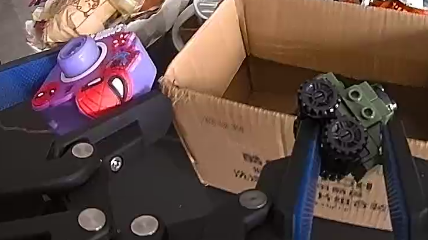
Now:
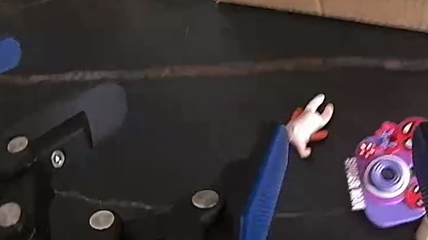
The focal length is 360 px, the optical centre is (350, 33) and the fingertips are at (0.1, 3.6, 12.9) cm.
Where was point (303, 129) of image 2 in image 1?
out of view
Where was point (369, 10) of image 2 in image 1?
[333, 215]
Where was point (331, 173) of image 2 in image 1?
out of view
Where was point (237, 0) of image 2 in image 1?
[222, 188]
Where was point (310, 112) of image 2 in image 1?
out of view
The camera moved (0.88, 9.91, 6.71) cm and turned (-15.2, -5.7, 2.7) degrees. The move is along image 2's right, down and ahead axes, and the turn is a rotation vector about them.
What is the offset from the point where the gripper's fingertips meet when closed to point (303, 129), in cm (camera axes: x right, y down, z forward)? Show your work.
In image 1: out of view, so can't triangulate
Depth by eye ≈ 21.9 cm
Right of the camera ≈ -2.9 cm
Down from the camera ≈ 6.0 cm
From the fingertips = (right, down, depth) - fingertips = (-2.9, 6.0, 21.9) - (0.1, 3.6, 12.9) = (-3.0, 2.4, 9.0) cm
Is that point where the fingertips would close? no
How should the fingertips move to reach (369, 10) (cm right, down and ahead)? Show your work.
In image 1: (333, 215)
Lens distortion: too large to triangulate
Depth by eye ≈ 26.8 cm
Right of the camera = (x - centre x) · depth / focal length = (369 - 350) · 26.8 / 360 = 1.4 cm
Down from the camera = (y - centre y) · depth / focal length = (10 - 33) · 26.8 / 360 = -1.7 cm
From the fingertips = (right, down, depth) - fingertips = (1.4, -1.7, 26.8) - (0.1, 3.6, 12.9) = (1.3, -5.3, 13.9) cm
Is that point where the fingertips would close? no
